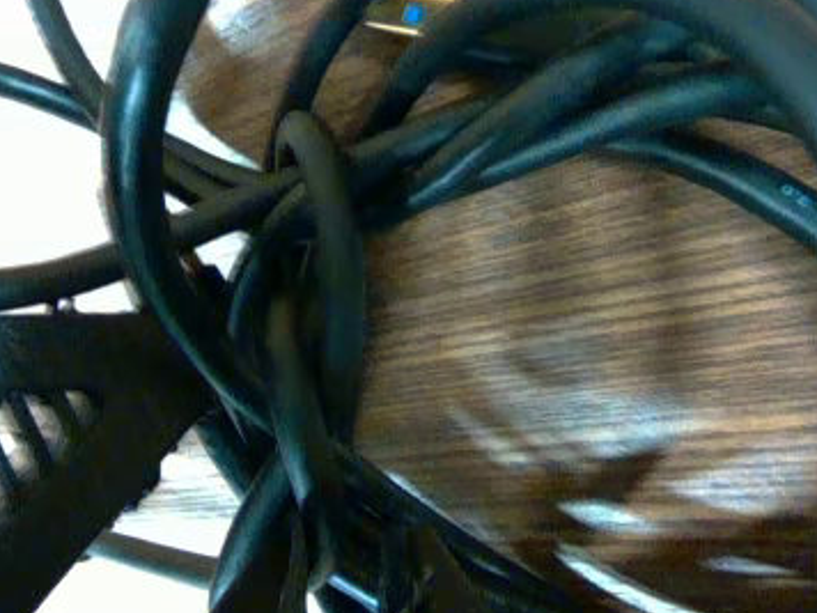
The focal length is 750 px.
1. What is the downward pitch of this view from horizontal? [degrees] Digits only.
59
